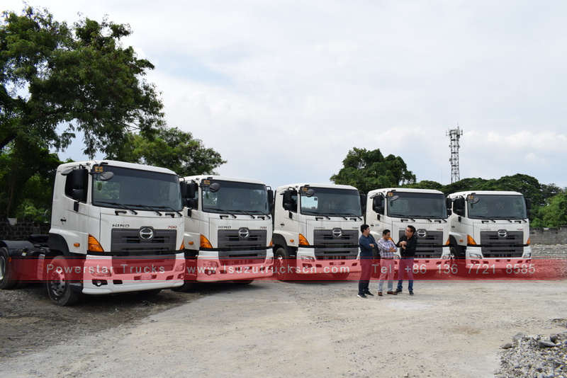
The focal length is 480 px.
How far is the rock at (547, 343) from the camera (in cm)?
644.9
